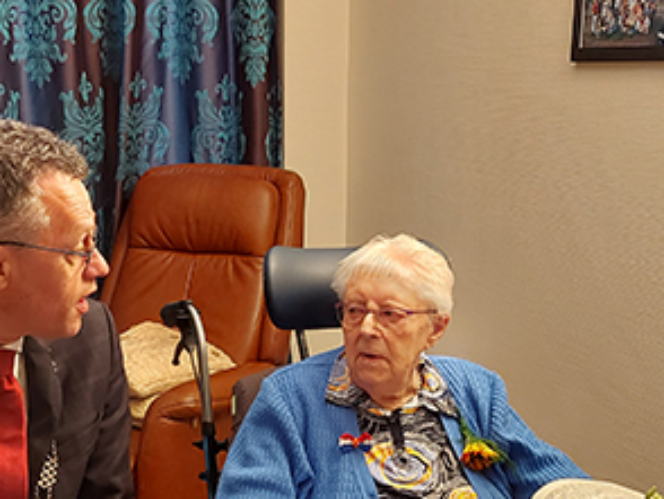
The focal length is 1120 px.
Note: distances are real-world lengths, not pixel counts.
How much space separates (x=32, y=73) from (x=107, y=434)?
79.1 inches

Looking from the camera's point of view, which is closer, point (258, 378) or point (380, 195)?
point (258, 378)

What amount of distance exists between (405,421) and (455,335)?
4.01 feet

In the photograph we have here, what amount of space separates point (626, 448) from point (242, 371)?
1.20 metres

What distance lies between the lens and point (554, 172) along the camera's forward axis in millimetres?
2752

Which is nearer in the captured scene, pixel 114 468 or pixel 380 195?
pixel 114 468

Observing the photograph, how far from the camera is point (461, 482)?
2.02m

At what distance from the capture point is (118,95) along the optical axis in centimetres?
373

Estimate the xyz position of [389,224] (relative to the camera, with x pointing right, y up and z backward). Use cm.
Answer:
(18, 8, -364)

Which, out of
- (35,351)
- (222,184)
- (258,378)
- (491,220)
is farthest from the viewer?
(222,184)

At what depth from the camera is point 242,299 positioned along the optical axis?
3457mm

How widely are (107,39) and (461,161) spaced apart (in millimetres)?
1300

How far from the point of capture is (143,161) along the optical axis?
3740 mm

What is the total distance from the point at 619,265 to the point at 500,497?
2.41 feet

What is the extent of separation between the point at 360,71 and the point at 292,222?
0.62 m

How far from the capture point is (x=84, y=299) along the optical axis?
1.76 m

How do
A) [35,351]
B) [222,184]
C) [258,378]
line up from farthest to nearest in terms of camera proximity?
[222,184] → [258,378] → [35,351]

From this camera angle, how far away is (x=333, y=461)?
6.47ft

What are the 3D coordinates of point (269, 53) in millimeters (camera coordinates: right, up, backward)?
(-213, 656, -3859)

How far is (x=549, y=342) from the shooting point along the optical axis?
2791mm

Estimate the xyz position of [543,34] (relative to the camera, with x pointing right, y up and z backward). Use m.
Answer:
(0.50, 0.51, -2.79)

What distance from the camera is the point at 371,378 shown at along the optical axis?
2004 mm

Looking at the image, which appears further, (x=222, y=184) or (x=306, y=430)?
(x=222, y=184)
